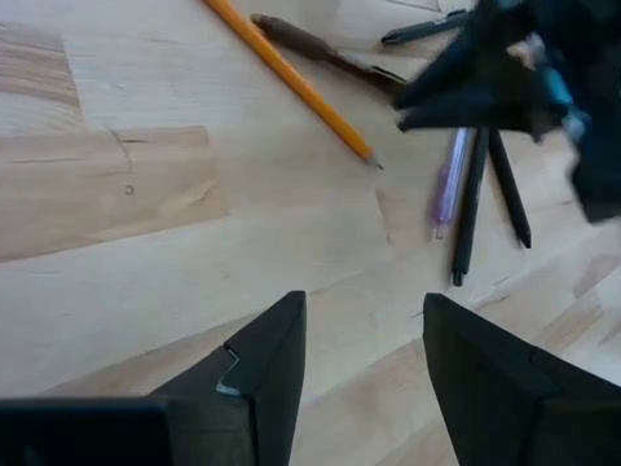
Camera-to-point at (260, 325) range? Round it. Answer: 0.08 m
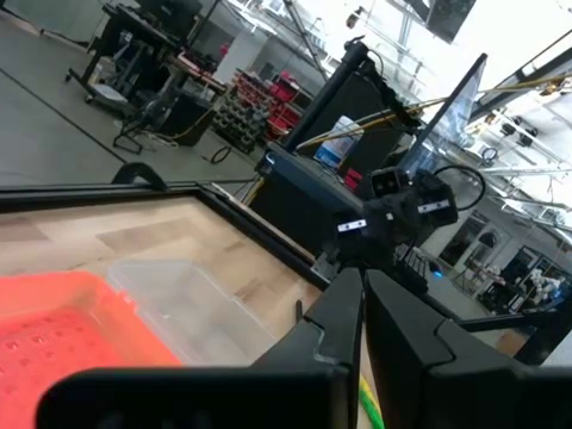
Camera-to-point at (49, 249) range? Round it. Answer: 0.41 m
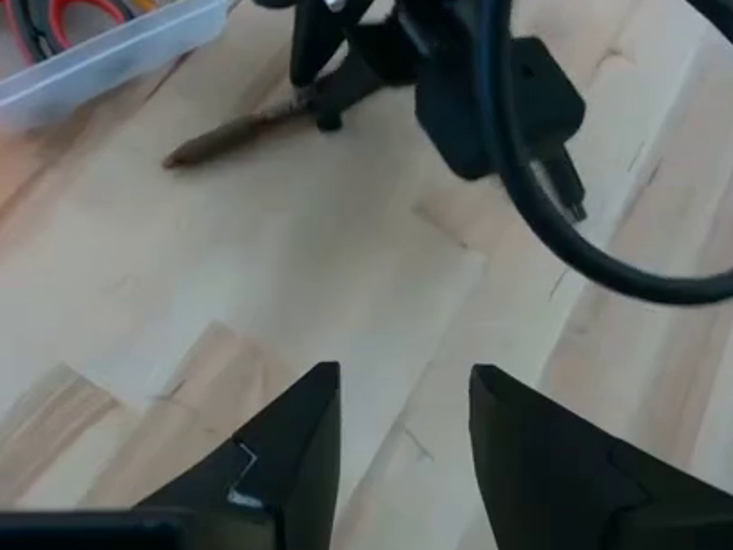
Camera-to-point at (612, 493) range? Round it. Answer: 0.06 m
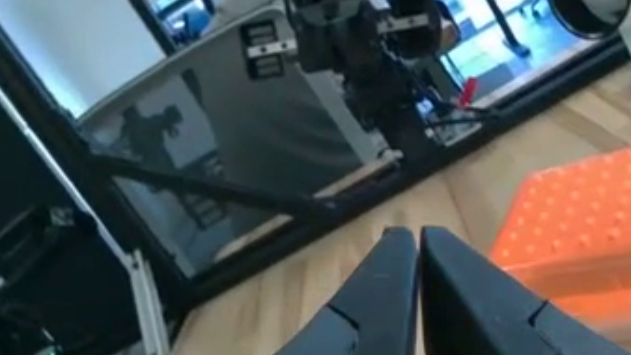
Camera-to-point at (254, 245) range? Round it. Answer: 0.82 m
